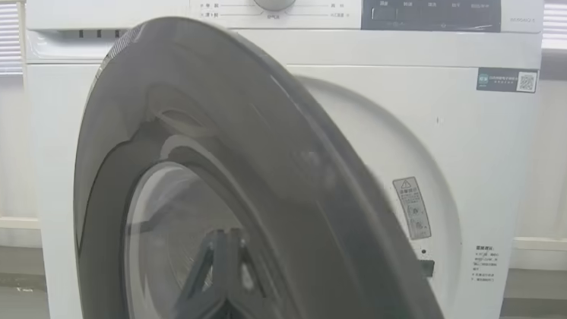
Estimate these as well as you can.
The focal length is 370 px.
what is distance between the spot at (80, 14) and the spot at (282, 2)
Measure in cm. I'd say 22.8 cm.
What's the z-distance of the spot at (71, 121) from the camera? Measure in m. The depth is 0.423 m.
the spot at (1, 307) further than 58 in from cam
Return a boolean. False
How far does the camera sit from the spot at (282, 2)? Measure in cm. 41.8 cm from the camera.
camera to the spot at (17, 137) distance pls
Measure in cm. Around 115.0 cm.
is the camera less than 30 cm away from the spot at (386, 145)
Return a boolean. False
